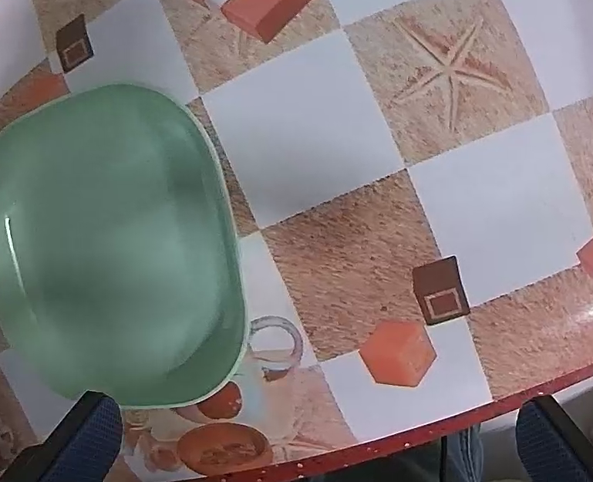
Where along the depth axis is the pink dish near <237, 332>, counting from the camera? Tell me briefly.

No pink dish in view, so I can't say.

